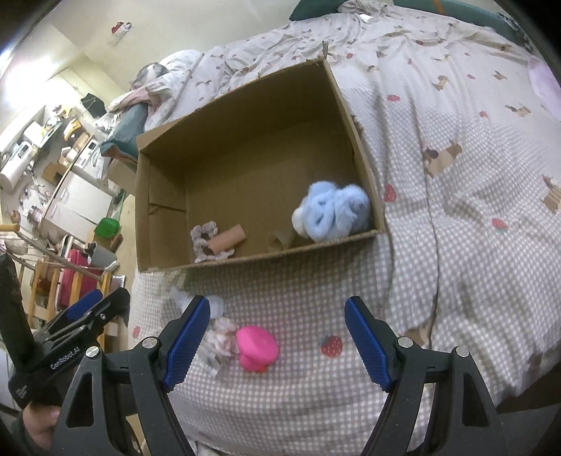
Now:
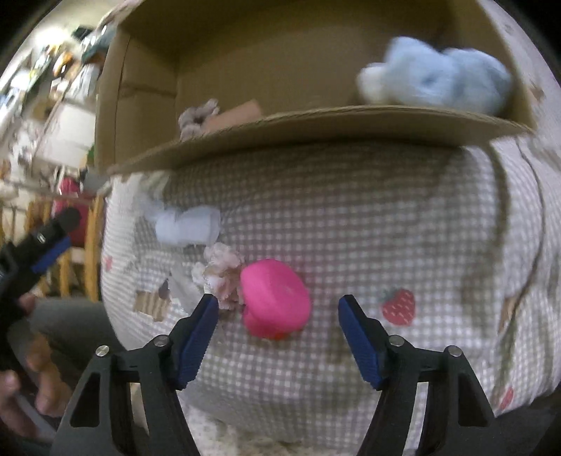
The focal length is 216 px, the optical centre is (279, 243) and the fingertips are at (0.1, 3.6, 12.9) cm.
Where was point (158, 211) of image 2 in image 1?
[183, 297]
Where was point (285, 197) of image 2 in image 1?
[259, 290]
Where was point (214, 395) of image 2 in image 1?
[221, 416]
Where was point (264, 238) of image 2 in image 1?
[250, 314]
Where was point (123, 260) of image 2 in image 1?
[150, 330]
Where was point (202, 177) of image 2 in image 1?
[210, 277]
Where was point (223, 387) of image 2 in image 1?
[227, 407]
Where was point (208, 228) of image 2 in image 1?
[216, 309]
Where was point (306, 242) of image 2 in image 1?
[274, 315]
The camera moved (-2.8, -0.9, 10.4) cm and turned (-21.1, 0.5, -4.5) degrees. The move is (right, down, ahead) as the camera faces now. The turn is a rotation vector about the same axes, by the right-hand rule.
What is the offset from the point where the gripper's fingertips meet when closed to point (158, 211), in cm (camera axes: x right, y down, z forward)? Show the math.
Same point in image 1: (183, 297)
Lens distortion: too large to triangulate
Depth by eye ≈ 15.4 cm
Right of the camera ≈ -9.8 cm
Down from the camera ≈ -2.6 cm
Offset = (right, down, depth) - fingertips = (-9.8, -2.6, 15.4) - (0.1, 3.6, 12.9) = (-9.9, -6.2, 2.5) cm
Between the fingers? no
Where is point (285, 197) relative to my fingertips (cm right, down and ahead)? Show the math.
Same point in image 1: (259, 290)
Lens distortion: small
With the camera's turn undone = (259, 290) rotated by (21.1, -0.5, 4.5) degrees = (257, 208)
Parallax in x = 257 - 285 = -28 px
Pixels from centre = 257 - 279 = -22 px
Depth = (focal length * move right - pixels from centre * move ahead) / parallax = (216 * (-2.8) - (-22) * 10.4) / (-28) = (-604.8 - (-228.8)) / (-28) = -376 / (-28) = 13.4 cm
Right of the camera = (x - centre x) * depth / focal length = (285 - 279) * 13.4 / 216 = 0.4 cm
Down from the camera = (y - centre y) * depth / focal length = (197 - 243) * 13.4 / 216 = -2.9 cm
Offset = (right, down, depth) - fingertips = (0.4, -2.9, 13.4) - (0.1, 3.6, 12.9) = (0.3, -6.5, 0.5) cm
Between the fingers? no
